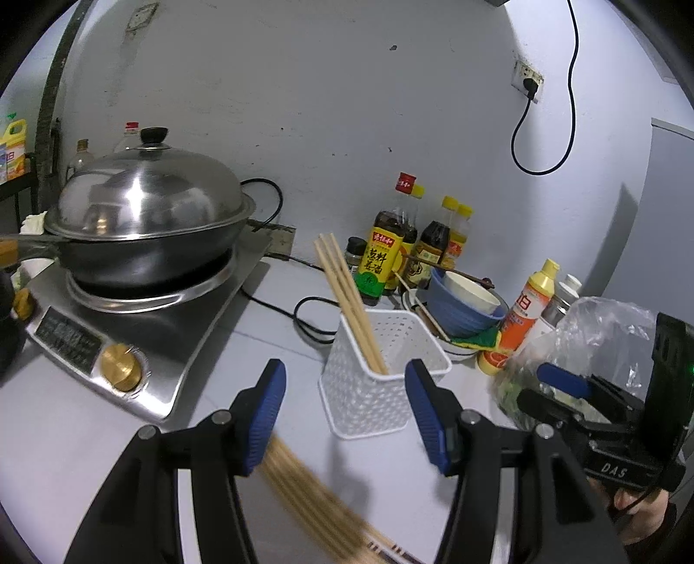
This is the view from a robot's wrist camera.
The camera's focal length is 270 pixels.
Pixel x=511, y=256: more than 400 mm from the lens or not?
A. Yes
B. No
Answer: A
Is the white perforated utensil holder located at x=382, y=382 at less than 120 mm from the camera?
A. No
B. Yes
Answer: A
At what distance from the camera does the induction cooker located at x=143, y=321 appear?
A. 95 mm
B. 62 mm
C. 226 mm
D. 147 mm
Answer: C
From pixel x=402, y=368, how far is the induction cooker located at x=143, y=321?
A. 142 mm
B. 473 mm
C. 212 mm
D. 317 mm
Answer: D
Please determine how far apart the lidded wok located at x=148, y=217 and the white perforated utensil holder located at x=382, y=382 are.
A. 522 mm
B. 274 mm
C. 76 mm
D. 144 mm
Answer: B
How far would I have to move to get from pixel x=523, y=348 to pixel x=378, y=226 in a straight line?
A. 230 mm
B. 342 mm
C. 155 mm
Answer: B
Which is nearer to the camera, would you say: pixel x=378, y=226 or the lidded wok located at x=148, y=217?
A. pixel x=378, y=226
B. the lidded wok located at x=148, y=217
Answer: B
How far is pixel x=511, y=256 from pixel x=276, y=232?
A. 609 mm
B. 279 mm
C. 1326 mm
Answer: A
